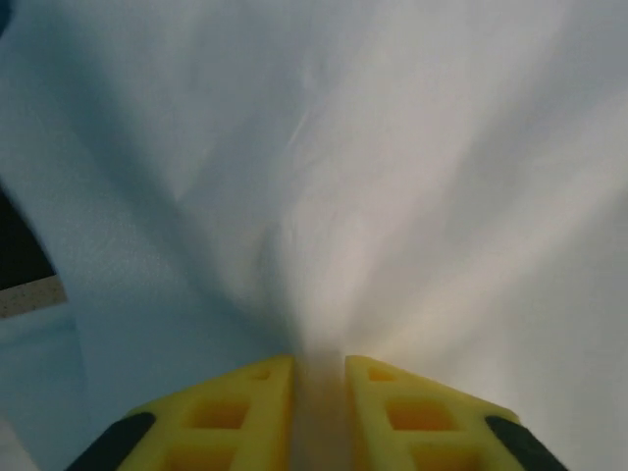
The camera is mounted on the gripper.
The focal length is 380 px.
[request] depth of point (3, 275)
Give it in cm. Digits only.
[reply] 32.2
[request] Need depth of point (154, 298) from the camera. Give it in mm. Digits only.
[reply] 111
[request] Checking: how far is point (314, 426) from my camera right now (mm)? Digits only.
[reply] 90
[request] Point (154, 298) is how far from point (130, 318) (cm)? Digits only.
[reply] 0.9
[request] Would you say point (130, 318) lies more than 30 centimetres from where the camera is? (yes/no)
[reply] No
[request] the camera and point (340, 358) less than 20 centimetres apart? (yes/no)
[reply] Yes
